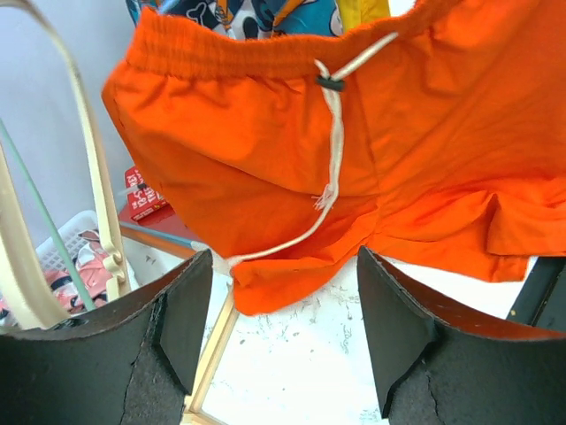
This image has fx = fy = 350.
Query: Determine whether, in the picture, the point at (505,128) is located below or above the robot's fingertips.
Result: Above
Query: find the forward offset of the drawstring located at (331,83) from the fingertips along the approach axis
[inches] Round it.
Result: 7
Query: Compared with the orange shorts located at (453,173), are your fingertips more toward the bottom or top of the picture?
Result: Bottom
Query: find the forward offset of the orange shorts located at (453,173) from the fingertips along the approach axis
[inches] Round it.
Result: 9
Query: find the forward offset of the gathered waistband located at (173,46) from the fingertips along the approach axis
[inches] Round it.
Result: 7
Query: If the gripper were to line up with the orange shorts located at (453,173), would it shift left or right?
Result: right
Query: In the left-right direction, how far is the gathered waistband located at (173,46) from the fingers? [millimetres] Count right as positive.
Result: -83
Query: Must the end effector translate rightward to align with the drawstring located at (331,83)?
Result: Yes
